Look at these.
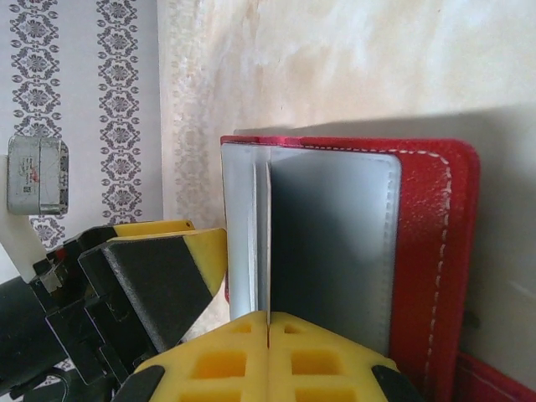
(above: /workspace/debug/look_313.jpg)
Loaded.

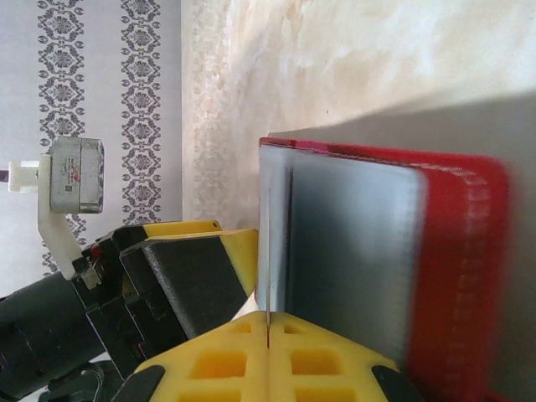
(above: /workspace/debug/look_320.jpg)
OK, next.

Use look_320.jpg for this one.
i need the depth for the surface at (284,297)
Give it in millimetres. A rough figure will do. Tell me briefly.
I'd say 135mm.
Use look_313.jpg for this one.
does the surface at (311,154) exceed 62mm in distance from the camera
Yes.
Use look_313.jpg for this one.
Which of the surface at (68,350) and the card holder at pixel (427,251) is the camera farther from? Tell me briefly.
It would be the surface at (68,350).
